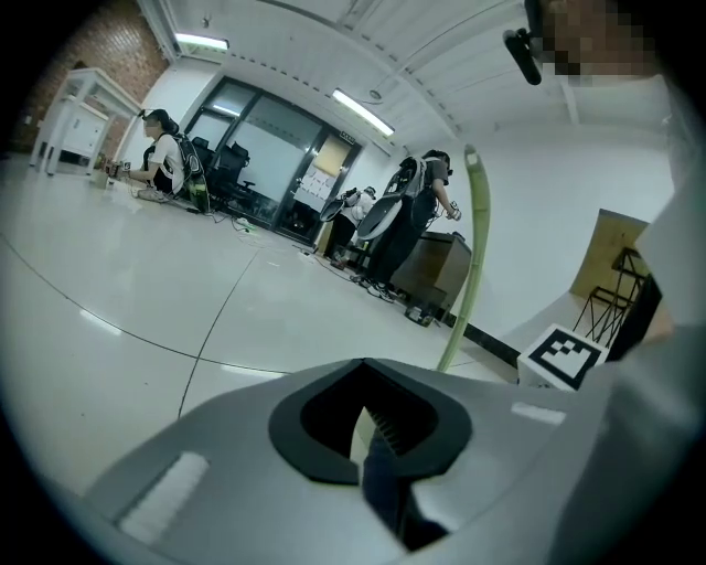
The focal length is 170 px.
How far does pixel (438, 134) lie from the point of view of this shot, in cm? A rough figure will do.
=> 215 centimeters
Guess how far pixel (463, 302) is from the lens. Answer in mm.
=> 195 millimeters
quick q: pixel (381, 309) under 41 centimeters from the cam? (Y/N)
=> N
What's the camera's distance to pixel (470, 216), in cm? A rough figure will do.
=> 162 centimeters
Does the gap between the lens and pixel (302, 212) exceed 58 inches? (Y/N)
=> Y
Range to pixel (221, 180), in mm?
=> 1632 millimeters
